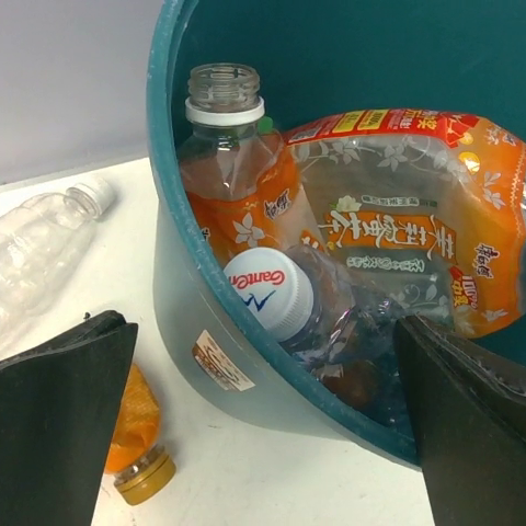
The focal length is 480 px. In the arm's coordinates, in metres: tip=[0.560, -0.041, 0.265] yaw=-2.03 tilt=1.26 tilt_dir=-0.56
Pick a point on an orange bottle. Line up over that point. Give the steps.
Orange bottle: at (140, 466)
Where the gripper would land: (173, 397)
Offset right in the image ≈ -0.022 m
Offset up in the image ≈ -0.049 m
Image right, in the arm's axes = (cos(yaw), sin(yaw)) = (cos(-2.03), sin(-2.03)) = (-0.443, -0.896)
Image up, in the arm's axes = (-sin(yaw), cos(yaw)) = (0.896, -0.443)
Move = offset right * image right + offset up * image up = -0.022 * (-0.443, -0.896) + (-0.049) * (0.896, -0.443) = (-0.034, 0.041) m
Target = tip + move = (0.560, -0.041) + (-0.034, 0.041) = (0.526, 0.000) m
Length of the move = sqrt((-0.034)^2 + 0.041^2) = 0.053 m
Already lined up (within 0.02 m)? 0.053 >= 0.02, so no
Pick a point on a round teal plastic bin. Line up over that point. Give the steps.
Round teal plastic bin: at (515, 60)
Where the gripper would land: (173, 397)
Offset right in the image ≈ 0.143 m
Offset up in the image ≈ 0.155 m
Image right, in the arm's axes = (cos(yaw), sin(yaw)) = (cos(-2.03), sin(-2.03)) = (-0.443, -0.896)
Image up, in the arm's axes = (-sin(yaw), cos(yaw)) = (0.896, -0.443)
Move = offset right * image right + offset up * image up = 0.143 * (-0.443, -0.896) + 0.155 * (0.896, -0.443) = (0.076, -0.197) m
Target = tip + move = (0.560, -0.041) + (0.076, -0.197) = (0.636, -0.238) m
Length of the move = sqrt(0.076^2 + (-0.197)^2) = 0.211 m
Already lined up (within 0.02 m)? 0.211 >= 0.02, so no
